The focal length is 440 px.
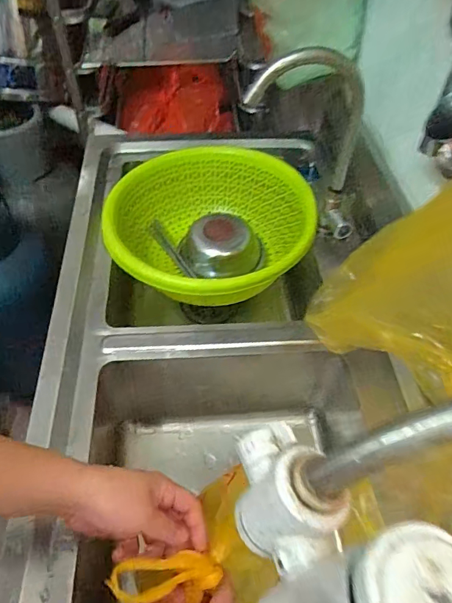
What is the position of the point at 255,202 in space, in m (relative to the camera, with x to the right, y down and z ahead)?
(0.059, -0.197, 0.896)

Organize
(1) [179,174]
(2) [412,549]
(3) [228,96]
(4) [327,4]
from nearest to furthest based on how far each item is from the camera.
(2) [412,549]
(4) [327,4]
(1) [179,174]
(3) [228,96]

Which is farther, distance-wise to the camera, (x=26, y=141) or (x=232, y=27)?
(x=26, y=141)

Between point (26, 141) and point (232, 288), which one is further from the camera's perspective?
point (26, 141)

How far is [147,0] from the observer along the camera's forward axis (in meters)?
1.10

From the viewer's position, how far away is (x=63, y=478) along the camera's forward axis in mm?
364

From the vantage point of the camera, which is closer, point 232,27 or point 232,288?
point 232,288

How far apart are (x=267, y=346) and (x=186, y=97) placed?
889 mm

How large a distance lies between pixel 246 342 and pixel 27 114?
1.04 meters

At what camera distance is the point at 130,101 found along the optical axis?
1.24 meters

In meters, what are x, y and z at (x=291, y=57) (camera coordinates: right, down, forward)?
(0.077, -0.290, 0.544)

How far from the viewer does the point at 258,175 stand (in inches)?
34.28

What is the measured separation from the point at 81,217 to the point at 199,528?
1.738ft

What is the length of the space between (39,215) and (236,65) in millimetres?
697

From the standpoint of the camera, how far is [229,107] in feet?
4.05

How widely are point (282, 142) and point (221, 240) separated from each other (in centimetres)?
28.7

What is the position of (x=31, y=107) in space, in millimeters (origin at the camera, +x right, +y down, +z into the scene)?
(-540, -537, 1237)

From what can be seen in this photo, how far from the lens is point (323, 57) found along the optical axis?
553 millimetres

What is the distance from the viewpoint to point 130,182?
0.82 m

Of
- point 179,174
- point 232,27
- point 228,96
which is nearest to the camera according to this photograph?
point 179,174

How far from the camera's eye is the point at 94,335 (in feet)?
1.94

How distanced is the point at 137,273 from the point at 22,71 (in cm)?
89.1

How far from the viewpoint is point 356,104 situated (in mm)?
625
